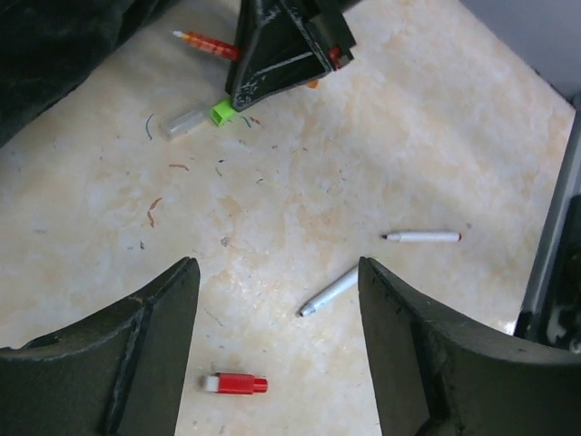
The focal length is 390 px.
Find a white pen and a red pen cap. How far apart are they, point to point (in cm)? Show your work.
White pen: at (411, 235), depth: about 34.7 cm
Red pen cap: at (224, 383), depth: about 24.5 cm
Offset across the image: about 17.6 cm
Depth offset = 34.7 - 24.5 = 10.2 cm
Total distance = sqrt(offset across the image^2 + depth offset^2) = sqrt(17.6^2 + 10.2^2) = 20.3 cm
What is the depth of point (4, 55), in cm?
16.1
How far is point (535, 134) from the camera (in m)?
0.469
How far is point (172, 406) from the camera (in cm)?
11.2
